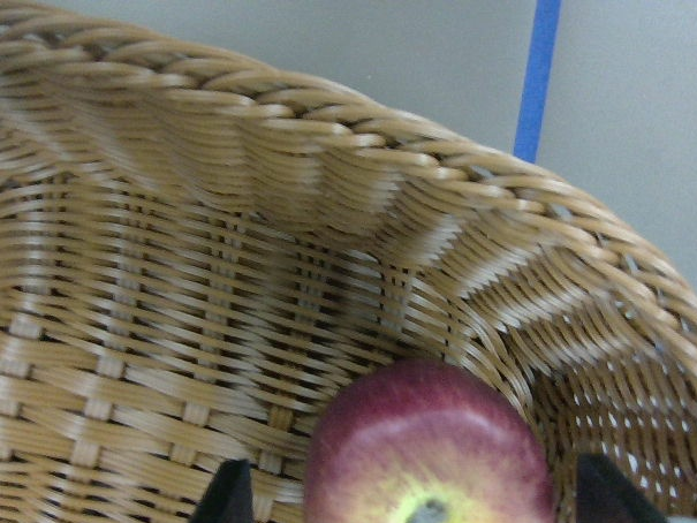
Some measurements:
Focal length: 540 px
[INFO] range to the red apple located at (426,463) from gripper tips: 5 mm
